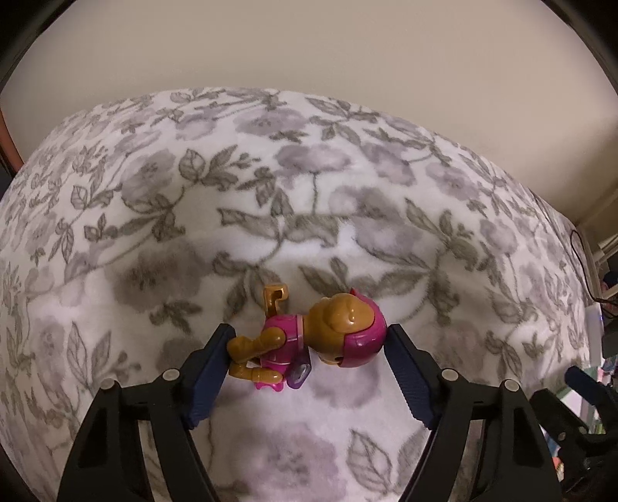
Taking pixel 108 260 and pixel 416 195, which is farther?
pixel 416 195

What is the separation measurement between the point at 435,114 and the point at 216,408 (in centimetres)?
39.7

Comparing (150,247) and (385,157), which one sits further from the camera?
(385,157)

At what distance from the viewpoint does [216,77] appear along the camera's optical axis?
248mm

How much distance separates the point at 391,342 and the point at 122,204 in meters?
0.230

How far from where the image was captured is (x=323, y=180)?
18.8cm

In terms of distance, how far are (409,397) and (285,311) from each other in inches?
3.40

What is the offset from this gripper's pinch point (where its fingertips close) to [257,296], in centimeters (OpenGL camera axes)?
(-3.1, 1.6, -1.1)

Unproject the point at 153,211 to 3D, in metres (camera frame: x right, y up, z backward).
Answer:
(-0.125, 0.044, -0.159)

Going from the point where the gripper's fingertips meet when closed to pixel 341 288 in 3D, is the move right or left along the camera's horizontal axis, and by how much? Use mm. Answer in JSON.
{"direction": "right", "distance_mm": 21}

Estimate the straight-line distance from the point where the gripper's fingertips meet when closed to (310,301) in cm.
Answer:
1.9

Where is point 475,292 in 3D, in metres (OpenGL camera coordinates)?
(0.138, -0.022, -0.159)

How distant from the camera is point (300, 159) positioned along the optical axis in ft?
0.648

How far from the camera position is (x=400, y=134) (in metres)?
0.240

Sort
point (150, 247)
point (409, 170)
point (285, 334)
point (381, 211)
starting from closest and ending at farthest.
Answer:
point (285, 334), point (150, 247), point (381, 211), point (409, 170)

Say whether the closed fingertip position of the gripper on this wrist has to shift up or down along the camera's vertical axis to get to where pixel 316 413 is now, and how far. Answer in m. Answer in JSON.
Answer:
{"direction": "down", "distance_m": 0.049}

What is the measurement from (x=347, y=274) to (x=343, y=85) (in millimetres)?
263

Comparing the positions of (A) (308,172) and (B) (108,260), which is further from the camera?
(A) (308,172)

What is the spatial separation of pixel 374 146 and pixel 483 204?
0.143m

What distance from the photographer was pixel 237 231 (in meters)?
0.150

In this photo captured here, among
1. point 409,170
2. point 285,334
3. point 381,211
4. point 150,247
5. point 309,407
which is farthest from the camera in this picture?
point 409,170

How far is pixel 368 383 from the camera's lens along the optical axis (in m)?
0.127

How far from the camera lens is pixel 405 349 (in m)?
0.083

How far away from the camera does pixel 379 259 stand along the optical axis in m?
0.159

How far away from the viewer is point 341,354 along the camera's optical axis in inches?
3.73

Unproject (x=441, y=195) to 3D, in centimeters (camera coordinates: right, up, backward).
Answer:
(13.2, 7.0, -20.2)

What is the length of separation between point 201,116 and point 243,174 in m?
0.131
